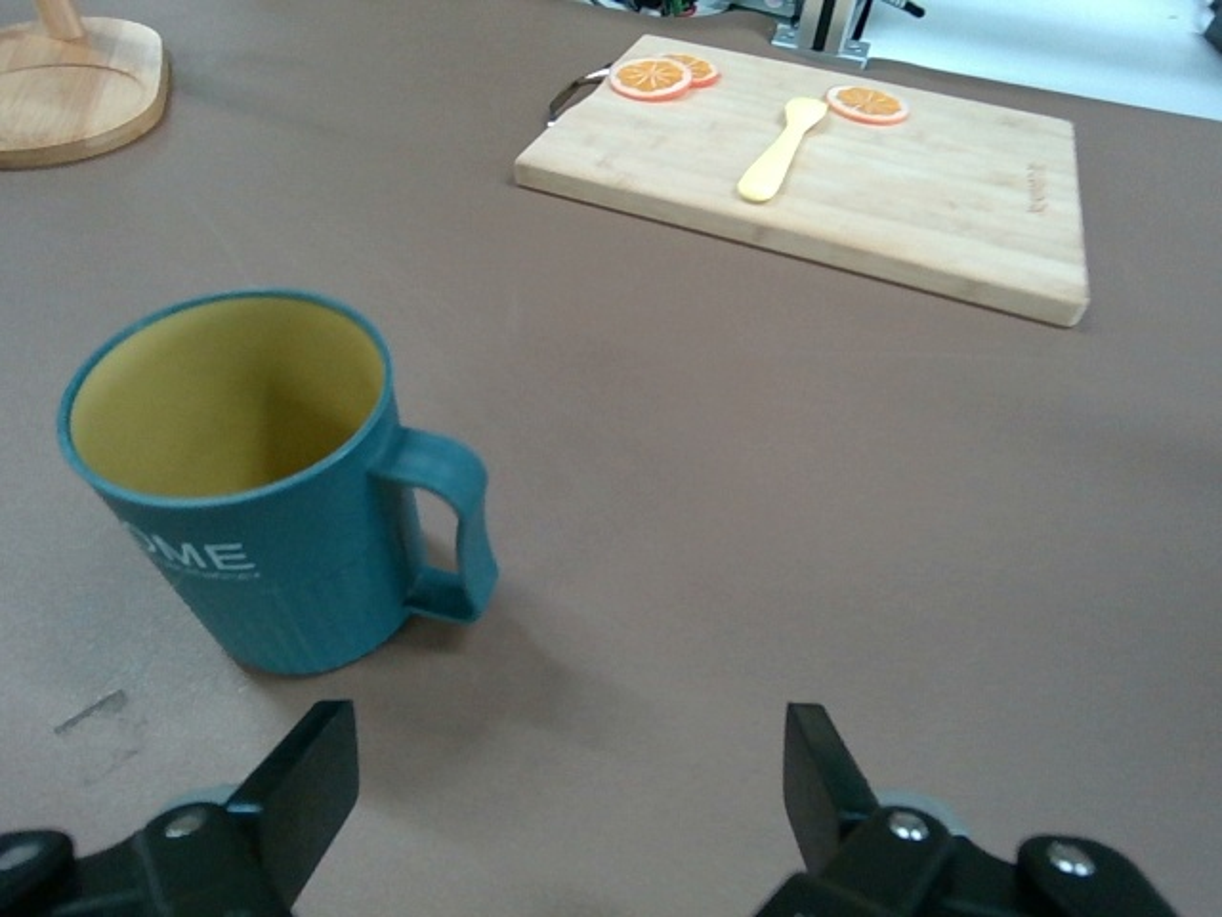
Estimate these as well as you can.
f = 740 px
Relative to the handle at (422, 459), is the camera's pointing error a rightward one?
yes
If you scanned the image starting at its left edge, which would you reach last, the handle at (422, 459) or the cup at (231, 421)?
the handle
